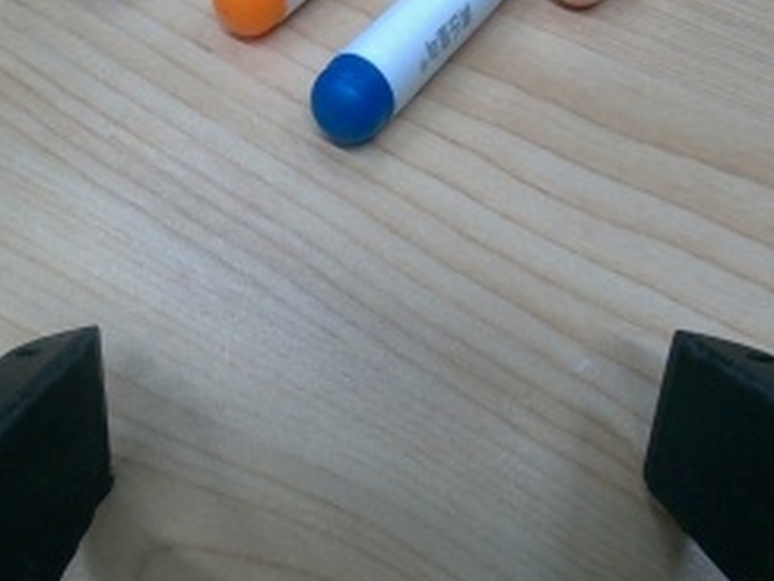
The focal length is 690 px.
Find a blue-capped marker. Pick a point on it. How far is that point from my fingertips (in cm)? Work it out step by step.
Where the fingertips would meet: pixel (363, 392), depth ≈ 11.2 cm
Blue-capped marker: pixel (407, 49), depth ≈ 12.5 cm
Forward = object depth - fingertip depth = 12.5 - 11.2 = 1.3 cm
Right of the fingertips ≈ 0.9 cm
Down from the fingertips ≈ -6.1 cm
Distance = √(forward² + right² + down²) = √(1.3² + 0.9² + (-6.1)²) = 6.3 cm
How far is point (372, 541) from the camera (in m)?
0.10
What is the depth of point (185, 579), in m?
0.10
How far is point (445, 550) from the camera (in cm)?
9.8
